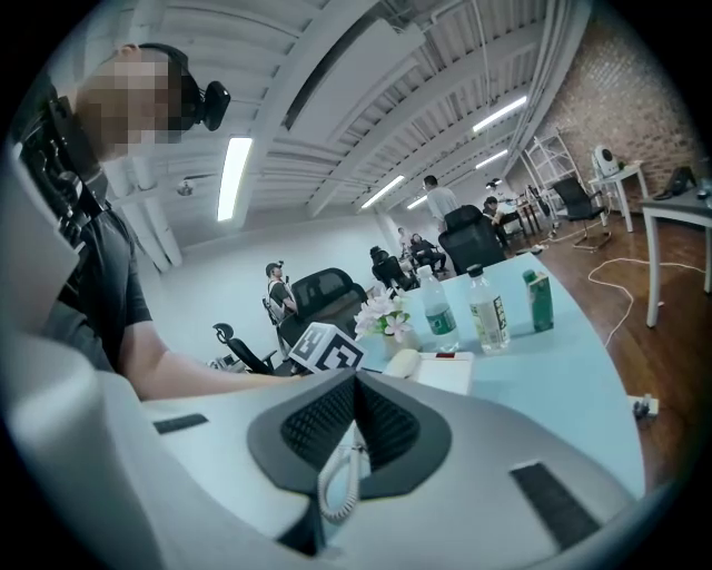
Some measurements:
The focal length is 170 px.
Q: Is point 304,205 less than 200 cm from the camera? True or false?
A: false
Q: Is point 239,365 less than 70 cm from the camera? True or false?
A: false
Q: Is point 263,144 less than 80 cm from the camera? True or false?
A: false
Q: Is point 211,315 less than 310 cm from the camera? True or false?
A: true
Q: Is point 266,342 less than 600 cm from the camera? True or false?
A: true
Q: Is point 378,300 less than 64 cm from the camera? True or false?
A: true
